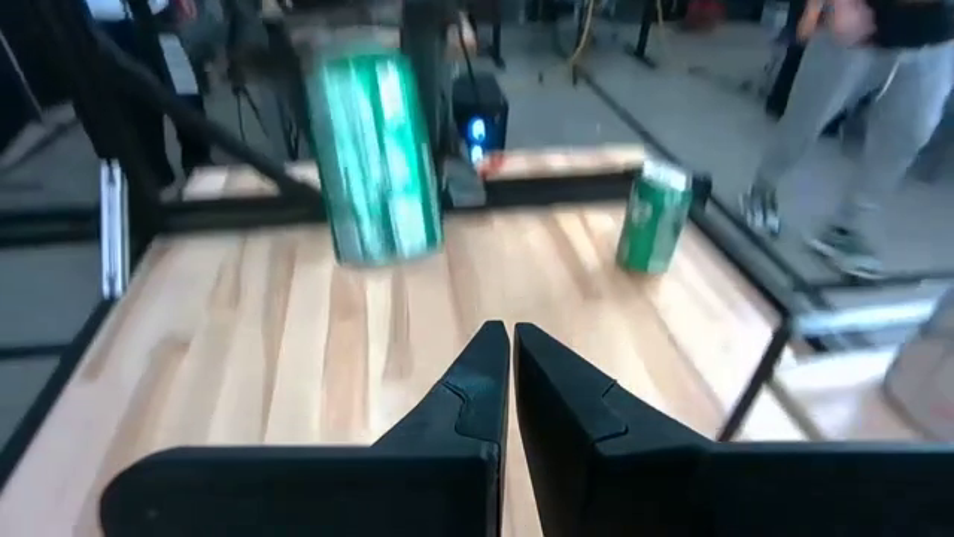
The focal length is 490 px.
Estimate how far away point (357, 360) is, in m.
0.471
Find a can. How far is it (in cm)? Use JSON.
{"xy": [365, 118], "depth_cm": 24.9}
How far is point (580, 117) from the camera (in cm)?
307.8
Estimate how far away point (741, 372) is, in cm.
46.4
